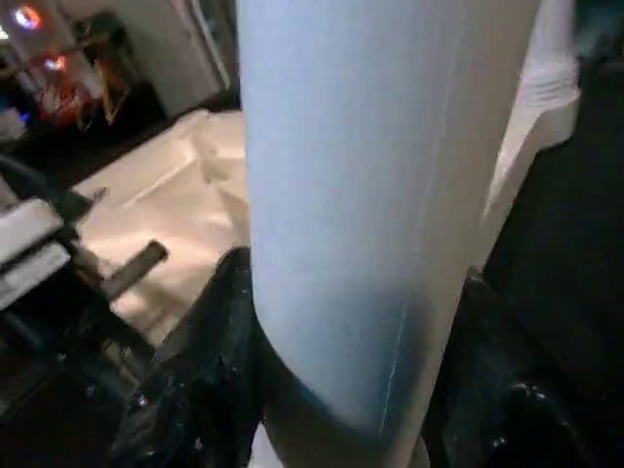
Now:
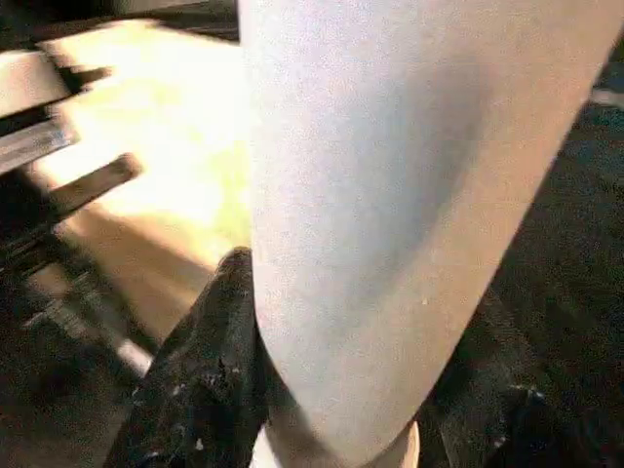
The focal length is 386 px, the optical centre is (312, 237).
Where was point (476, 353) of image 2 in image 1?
on the gripper
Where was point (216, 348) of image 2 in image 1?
on the gripper
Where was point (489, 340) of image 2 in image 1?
on the gripper
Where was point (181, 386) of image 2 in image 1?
on the gripper
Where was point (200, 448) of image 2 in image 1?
on the gripper
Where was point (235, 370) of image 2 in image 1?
on the gripper
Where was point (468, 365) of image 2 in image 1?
on the gripper
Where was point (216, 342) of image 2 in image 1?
on the gripper
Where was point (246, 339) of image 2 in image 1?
on the gripper
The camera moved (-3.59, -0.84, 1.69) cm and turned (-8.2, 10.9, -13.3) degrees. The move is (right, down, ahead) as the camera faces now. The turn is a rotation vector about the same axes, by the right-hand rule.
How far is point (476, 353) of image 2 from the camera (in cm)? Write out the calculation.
In image 1: it moves with the camera, so can't triangulate
Depth by eye ≈ 7.0 cm
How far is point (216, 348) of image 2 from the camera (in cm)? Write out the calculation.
In image 1: it moves with the camera, so can't triangulate
Depth by eye ≈ 6.7 cm
